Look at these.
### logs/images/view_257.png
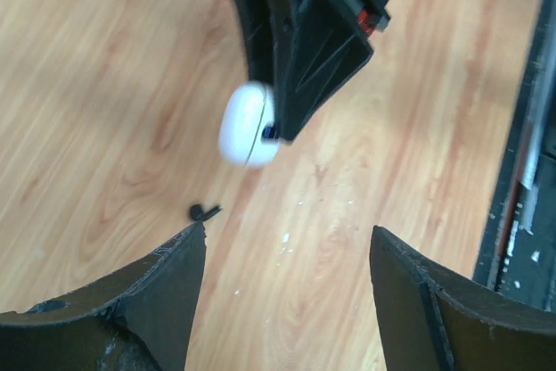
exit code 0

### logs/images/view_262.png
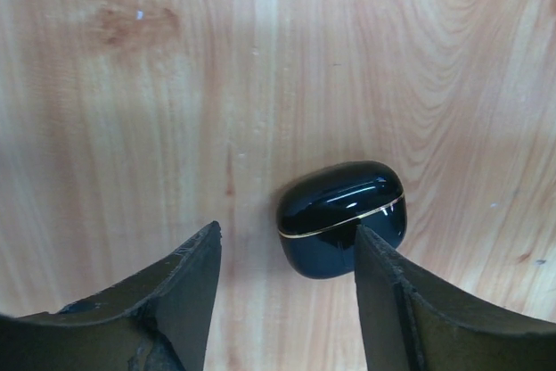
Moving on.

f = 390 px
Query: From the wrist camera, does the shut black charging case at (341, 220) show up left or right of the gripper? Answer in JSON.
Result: {"result": "right"}
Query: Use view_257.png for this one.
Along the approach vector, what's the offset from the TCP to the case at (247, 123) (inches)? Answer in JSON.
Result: {"result_in": 3.8}
